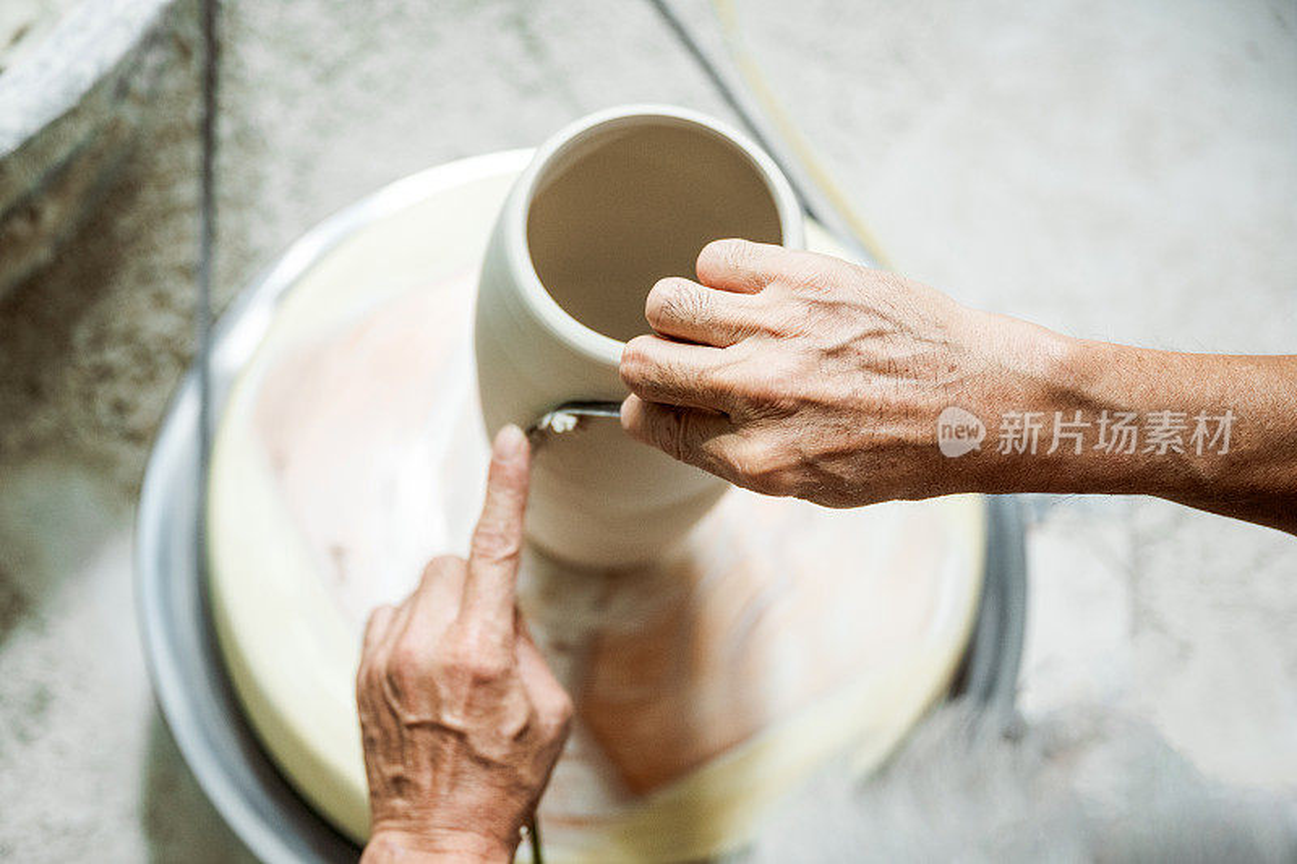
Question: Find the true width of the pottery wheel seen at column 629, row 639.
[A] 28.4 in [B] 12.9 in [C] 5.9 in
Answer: B

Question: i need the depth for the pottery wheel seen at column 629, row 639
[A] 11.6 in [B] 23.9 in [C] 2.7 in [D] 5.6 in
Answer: B

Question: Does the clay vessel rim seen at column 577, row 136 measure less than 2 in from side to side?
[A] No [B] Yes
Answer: A

